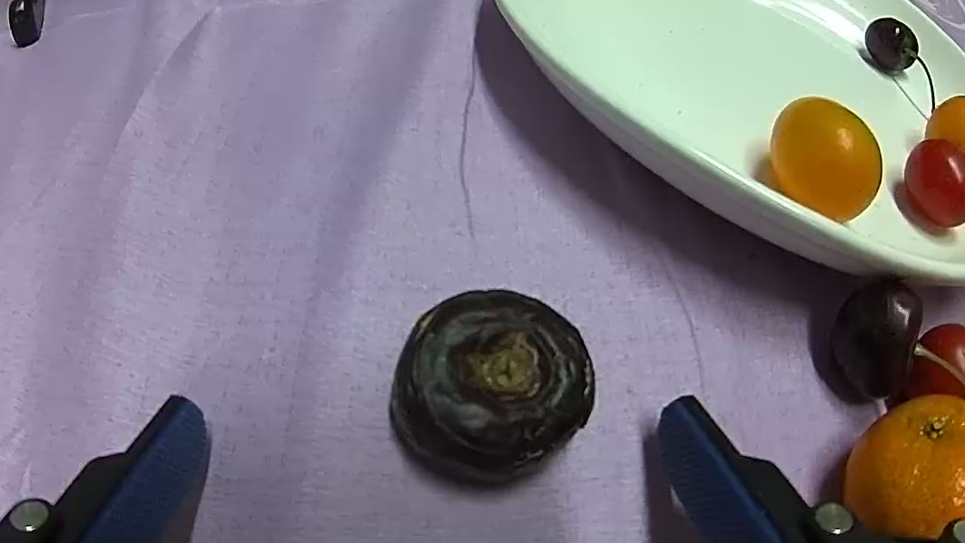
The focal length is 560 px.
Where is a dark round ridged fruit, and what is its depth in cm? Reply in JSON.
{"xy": [496, 375], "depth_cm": 10.3}
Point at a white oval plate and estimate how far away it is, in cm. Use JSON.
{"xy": [677, 18], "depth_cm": 21.4}
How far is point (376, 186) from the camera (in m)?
0.161
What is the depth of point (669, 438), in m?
0.103
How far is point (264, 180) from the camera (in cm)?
16.5
